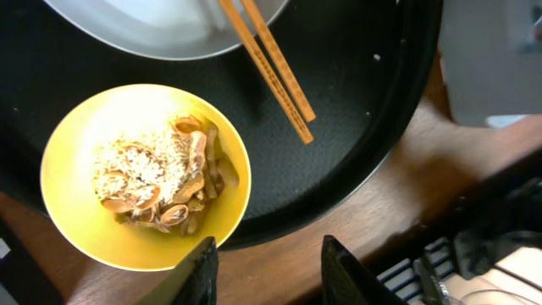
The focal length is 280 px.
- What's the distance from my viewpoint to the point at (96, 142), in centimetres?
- About 19.3 cm
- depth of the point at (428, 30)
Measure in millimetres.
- About 233 mm
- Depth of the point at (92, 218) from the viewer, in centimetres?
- About 18.4 cm
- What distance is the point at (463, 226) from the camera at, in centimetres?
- About 28.6 cm
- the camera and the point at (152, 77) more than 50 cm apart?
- No
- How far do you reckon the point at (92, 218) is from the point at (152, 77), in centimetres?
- About 10.6 cm
